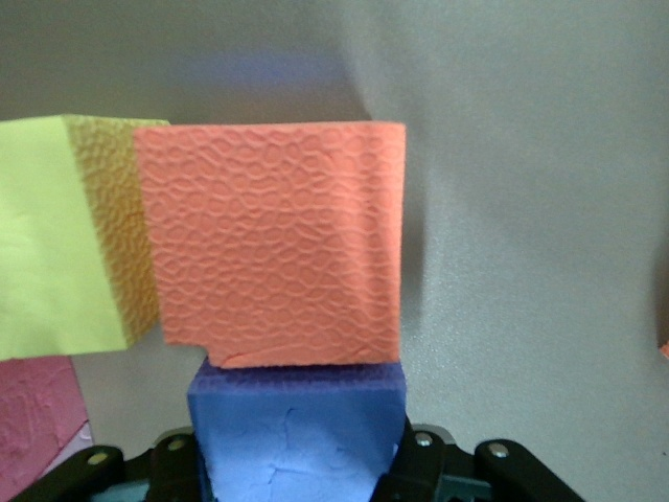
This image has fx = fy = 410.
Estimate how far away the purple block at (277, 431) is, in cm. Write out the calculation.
Physical size ≈ 5.5 cm
Opposite edges: (195, 431), (402, 431)
Size in the image = 402 - 195 = 207 px
Depth = focal length · physical size / size in the image = 410 · 5.5 / 207 = 10.9 cm
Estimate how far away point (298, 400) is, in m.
0.102
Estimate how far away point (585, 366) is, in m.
0.175
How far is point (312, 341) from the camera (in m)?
0.101
